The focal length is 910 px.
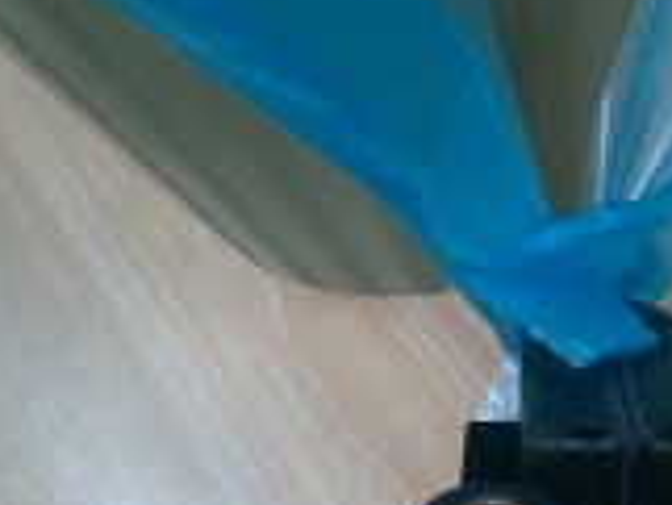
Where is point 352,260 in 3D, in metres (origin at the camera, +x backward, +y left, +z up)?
(-0.229, -0.005, -0.002)

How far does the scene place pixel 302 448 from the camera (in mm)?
232

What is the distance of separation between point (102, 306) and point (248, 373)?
49 millimetres

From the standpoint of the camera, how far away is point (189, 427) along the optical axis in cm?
24.4

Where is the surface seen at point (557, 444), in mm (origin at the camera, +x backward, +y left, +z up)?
(-76, -19, -17)

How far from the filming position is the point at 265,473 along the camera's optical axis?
0.761ft

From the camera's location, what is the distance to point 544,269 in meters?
0.111

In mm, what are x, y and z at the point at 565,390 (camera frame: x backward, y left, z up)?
(-87, -23, -14)

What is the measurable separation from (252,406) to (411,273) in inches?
2.15

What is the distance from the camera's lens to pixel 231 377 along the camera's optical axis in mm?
247

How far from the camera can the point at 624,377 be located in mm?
90

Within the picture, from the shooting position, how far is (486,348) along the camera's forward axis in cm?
23.2

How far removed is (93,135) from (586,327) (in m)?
0.226

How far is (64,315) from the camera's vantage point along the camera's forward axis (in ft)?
0.885

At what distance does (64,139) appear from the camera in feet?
0.983
